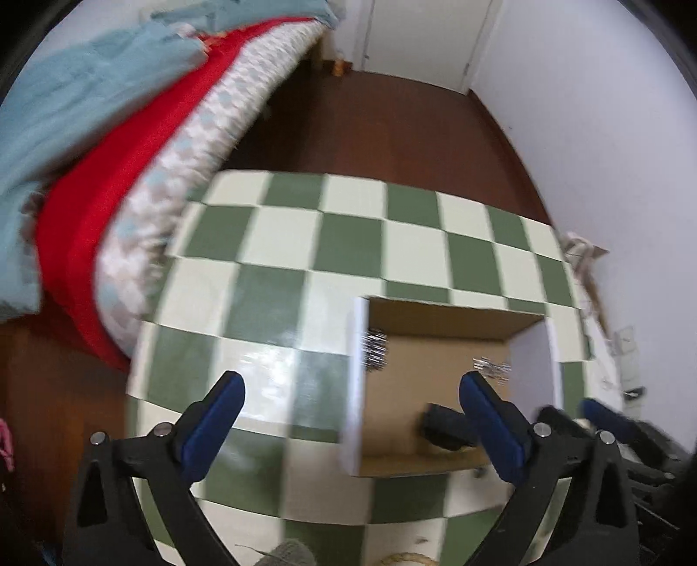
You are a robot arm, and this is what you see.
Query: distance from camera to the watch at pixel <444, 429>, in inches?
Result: 6.4 inches
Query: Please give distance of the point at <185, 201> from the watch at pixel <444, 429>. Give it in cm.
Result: 40.5 centimeters
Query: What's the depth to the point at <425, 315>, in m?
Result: 0.200 meters
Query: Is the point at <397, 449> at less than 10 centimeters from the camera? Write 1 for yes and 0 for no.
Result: 0
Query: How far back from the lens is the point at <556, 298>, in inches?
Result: 11.3 inches
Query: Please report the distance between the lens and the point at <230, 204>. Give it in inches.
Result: 11.1 inches
